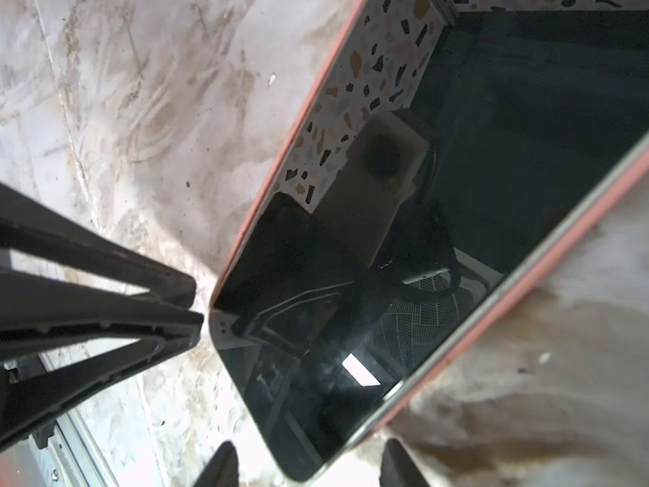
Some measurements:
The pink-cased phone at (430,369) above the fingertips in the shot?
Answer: Yes.
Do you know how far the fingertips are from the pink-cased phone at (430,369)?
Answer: The gap between the jaw tips and the pink-cased phone at (430,369) is about 41 millimeters.
